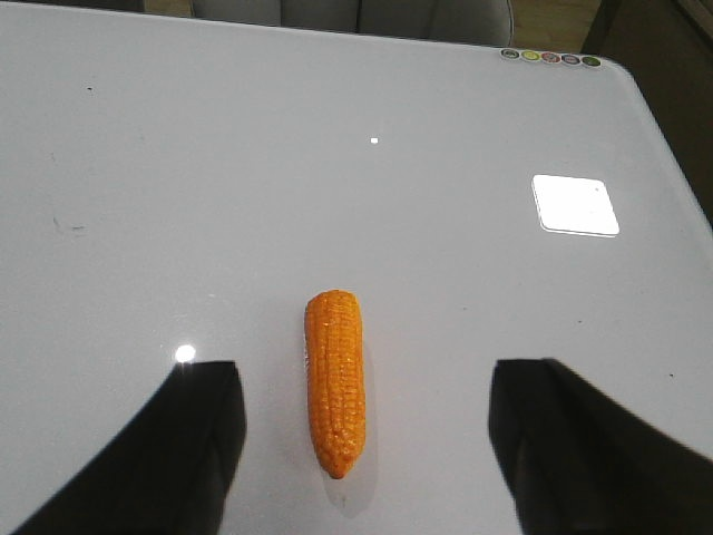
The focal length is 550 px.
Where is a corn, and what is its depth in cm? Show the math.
Position in the image: (335, 381)
Edge pixels: (332, 290), (339, 478)
Apparent span = sqrt((339 - 332)**2 + (478 - 290)**2) = 188 px
True span ~ 13.3 cm
Distance from the camera = focal length * true span / apparent span = 550 * 13.3 / 188 = 38.9 cm
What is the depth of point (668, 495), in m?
0.075
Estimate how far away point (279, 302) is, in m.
0.461
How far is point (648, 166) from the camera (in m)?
0.625
